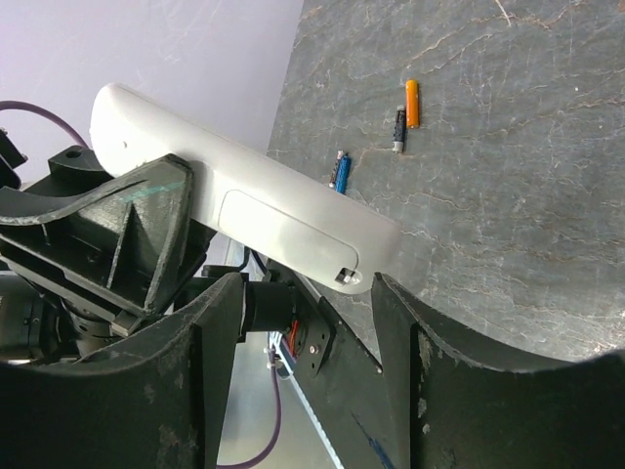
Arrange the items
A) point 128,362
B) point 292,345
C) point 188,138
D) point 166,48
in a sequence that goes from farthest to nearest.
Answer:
point 166,48, point 292,345, point 188,138, point 128,362

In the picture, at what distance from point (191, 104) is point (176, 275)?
519 mm

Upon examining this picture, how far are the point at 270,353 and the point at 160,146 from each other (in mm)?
442

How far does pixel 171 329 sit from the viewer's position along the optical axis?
9.1 cm

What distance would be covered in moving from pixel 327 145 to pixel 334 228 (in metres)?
0.337

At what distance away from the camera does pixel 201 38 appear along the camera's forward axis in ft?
1.950

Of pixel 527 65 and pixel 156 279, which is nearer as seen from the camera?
pixel 156 279

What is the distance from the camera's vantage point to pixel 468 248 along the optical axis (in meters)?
0.278

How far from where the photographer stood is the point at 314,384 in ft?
1.431

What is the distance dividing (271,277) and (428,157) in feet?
0.961

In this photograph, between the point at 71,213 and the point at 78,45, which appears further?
the point at 78,45

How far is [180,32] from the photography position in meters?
0.580

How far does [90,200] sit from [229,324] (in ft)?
0.298

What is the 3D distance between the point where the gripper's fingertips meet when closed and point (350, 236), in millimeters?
25

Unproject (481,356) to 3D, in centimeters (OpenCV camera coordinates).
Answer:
(3.2, 2.3, 7.1)

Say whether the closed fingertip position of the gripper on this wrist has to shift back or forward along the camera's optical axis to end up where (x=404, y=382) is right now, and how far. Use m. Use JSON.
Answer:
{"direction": "back", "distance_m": 0.049}

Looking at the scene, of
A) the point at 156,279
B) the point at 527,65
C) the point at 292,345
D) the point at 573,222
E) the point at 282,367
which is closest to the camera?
the point at 156,279

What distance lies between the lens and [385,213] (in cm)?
36.4

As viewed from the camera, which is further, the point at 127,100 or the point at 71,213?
the point at 71,213

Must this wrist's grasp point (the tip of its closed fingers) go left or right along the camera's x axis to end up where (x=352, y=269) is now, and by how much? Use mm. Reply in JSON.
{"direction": "right", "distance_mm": 19}

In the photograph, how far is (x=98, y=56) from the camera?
0.554 m

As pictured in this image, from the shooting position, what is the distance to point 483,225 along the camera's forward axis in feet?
0.880

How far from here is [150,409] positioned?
0.210 ft

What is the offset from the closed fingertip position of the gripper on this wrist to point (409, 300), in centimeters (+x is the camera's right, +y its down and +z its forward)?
(3.1, 0.1, -3.7)

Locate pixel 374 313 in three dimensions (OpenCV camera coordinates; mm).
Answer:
(24, 29, 143)

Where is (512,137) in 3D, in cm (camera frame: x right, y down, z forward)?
(13.6, -6.6, 25.5)

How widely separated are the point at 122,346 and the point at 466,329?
0.079 m
